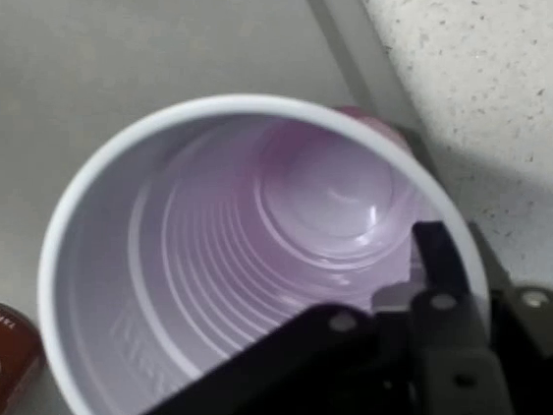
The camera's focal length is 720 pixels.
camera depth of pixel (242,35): 287 mm
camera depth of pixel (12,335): 349 mm
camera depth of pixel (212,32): 288 mm
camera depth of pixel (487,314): 129 mm
